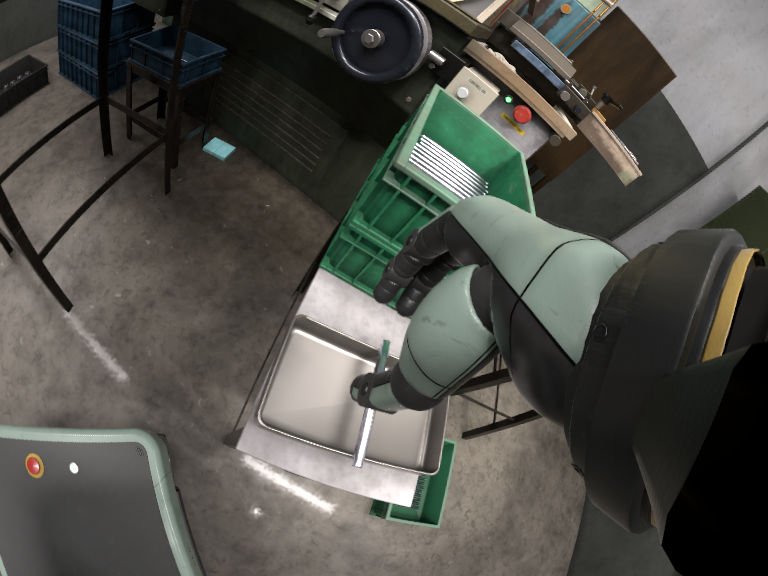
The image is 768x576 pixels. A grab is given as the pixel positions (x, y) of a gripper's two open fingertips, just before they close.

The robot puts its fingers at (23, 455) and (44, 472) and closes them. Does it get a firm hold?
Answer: Yes

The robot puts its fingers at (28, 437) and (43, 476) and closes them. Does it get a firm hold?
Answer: No

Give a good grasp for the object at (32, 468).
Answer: [[27, 445], [42, 485]]

